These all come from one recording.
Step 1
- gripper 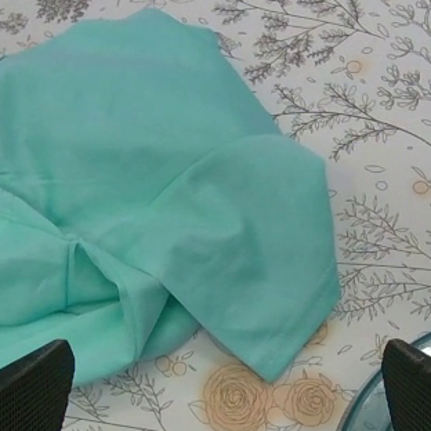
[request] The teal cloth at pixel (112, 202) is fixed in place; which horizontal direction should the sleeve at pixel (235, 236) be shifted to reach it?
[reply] Left
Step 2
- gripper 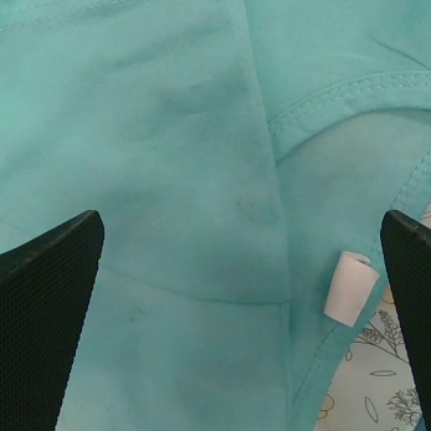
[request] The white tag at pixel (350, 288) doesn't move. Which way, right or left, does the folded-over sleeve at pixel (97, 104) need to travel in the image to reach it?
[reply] Right
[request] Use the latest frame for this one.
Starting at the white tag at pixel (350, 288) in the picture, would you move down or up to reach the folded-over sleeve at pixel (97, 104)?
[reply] Up
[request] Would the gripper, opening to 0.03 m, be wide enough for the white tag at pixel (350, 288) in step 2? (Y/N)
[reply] Y
